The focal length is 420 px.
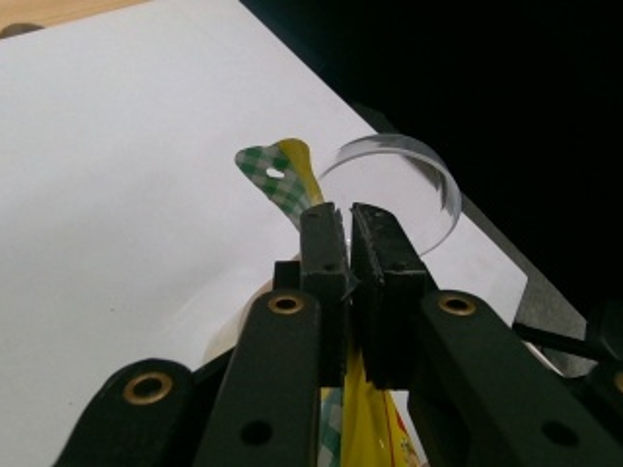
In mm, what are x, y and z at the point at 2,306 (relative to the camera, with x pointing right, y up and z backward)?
(-185, -44, -247)

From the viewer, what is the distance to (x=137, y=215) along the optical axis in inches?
12.37

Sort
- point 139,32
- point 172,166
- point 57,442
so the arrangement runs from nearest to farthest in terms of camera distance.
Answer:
point 57,442 < point 172,166 < point 139,32

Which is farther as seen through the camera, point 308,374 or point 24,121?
point 24,121

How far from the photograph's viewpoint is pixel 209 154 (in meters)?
0.372

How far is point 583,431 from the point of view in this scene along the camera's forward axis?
5.0 cm

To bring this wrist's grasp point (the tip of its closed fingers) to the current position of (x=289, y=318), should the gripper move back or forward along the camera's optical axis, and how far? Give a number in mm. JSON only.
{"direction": "back", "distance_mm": 40}

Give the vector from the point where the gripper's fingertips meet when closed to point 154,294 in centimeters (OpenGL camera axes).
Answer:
(-11.7, -4.1, -18.1)

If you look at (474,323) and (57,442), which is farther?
(57,442)

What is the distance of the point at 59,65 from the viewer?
13.56 inches

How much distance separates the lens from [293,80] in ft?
1.557

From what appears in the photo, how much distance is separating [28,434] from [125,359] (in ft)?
0.203

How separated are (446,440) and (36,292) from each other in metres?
0.271

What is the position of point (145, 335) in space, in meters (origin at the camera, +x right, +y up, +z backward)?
(-0.111, -0.068, -0.277)

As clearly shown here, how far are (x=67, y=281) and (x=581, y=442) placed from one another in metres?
0.292

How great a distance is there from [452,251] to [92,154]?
0.356 m

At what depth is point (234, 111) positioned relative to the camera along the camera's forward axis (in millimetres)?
411

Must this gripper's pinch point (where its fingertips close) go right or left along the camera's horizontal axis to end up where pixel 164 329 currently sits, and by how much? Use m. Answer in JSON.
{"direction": "left", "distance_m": 0.107}

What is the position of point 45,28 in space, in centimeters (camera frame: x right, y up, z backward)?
(-24.4, 18.8, -37.9)

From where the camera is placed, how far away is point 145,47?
1.304ft

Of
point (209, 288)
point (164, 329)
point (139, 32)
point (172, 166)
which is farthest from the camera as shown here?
point (139, 32)

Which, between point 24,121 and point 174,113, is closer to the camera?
point 24,121

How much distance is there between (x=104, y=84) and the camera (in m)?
0.356

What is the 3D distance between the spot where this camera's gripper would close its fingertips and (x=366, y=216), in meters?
0.010

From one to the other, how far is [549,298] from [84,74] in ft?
5.594

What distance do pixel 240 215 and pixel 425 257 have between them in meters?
0.196

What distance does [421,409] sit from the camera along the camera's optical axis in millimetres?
79
